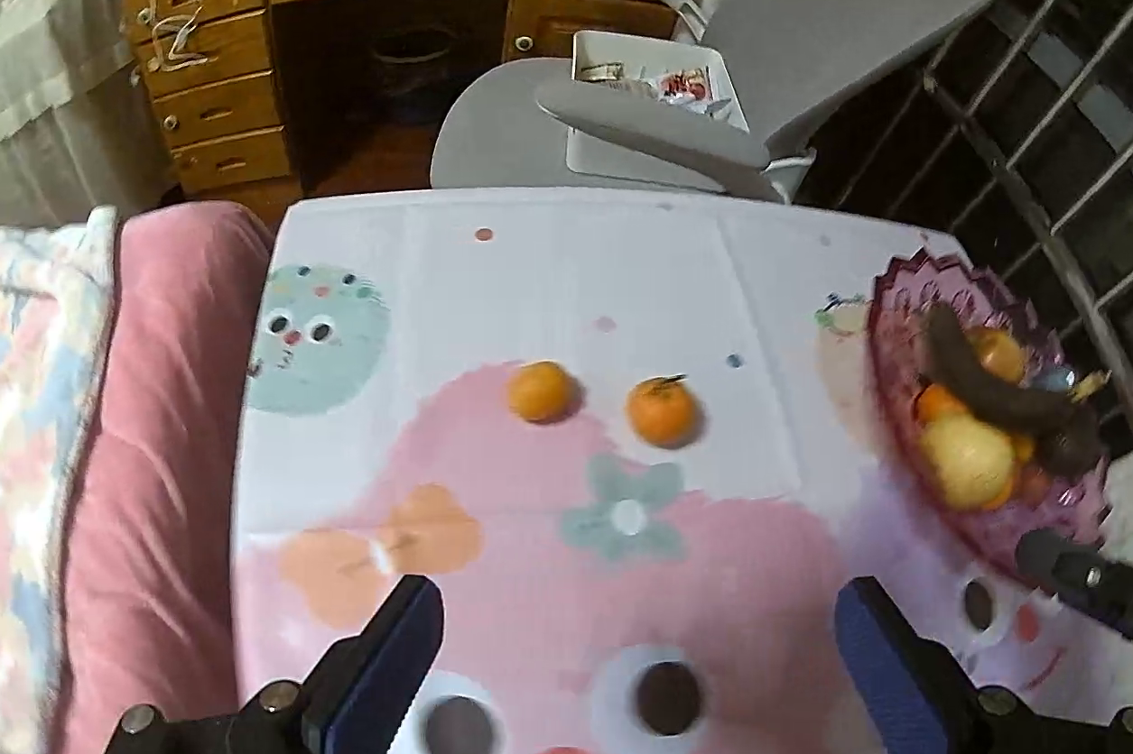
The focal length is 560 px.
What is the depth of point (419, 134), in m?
1.276
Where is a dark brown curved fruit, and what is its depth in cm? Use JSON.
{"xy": [1004, 404], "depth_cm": 32.9}
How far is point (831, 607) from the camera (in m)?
0.313
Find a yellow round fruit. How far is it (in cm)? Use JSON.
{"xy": [969, 456], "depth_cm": 29.8}
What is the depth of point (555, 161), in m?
0.686
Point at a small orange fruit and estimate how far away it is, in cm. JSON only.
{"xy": [663, 412], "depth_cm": 30.6}
